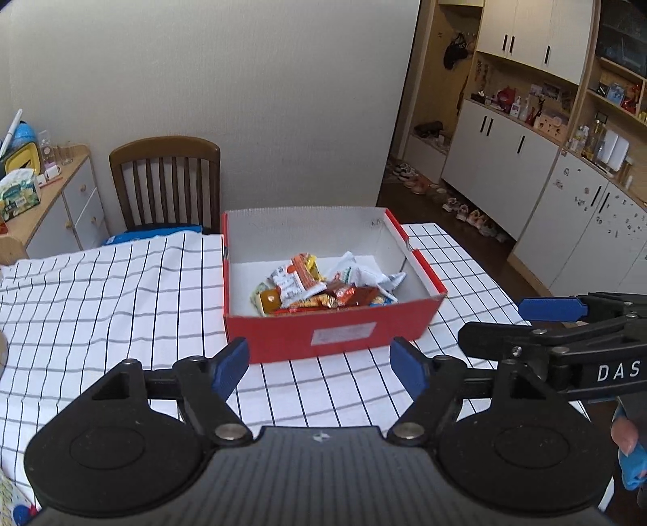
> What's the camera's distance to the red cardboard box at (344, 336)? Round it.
Its depth is about 0.37 metres.
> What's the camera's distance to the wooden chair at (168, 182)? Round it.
Its depth is about 1.02 metres.
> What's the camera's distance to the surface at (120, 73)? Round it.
Its depth is about 0.69 metres.
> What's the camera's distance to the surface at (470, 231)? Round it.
Its depth is about 2.23 metres.
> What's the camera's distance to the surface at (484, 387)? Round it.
Its depth is about 0.08 metres.
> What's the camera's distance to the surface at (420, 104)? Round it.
Its depth is about 2.60 metres.
